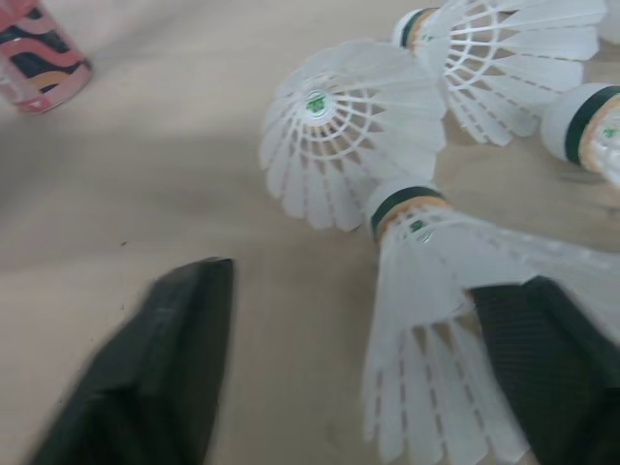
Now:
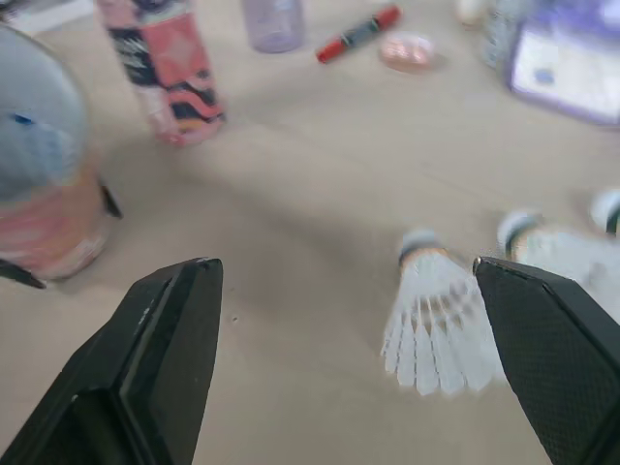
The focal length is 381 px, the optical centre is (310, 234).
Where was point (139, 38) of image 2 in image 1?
out of view
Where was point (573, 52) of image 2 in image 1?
out of view
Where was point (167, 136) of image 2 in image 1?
[28, 102]
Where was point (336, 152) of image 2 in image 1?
[212, 51]
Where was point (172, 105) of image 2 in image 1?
[13, 59]
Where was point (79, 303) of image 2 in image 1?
out of view
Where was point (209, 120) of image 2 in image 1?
[70, 70]
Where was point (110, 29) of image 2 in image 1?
out of view
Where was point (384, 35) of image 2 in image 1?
out of view
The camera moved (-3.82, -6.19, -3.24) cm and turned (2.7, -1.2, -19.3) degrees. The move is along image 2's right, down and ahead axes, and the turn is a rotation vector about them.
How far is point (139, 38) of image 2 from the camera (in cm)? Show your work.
Match in image 1: out of view, so can't triangulate
Depth ≈ 25.6 cm
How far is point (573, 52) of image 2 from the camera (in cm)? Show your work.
Match in image 1: out of view, so can't triangulate
Depth ≈ 27.0 cm
